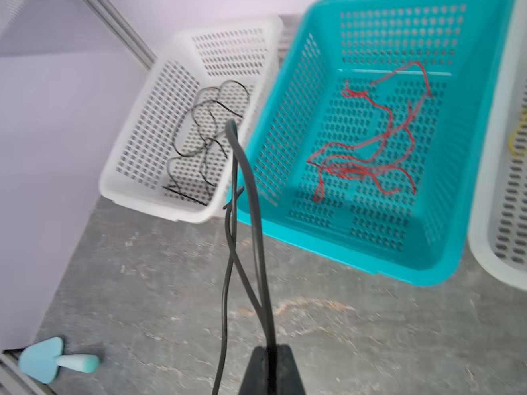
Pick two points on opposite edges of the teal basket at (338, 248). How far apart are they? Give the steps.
Actual span ≈ 25.8 cm
Edges: (270, 94), (483, 138)
Span in pixels = √((483 - 270)² + (138 - 94)²) = 217 px
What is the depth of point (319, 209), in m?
0.41
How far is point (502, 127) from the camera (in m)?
0.26
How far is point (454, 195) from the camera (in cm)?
26.5
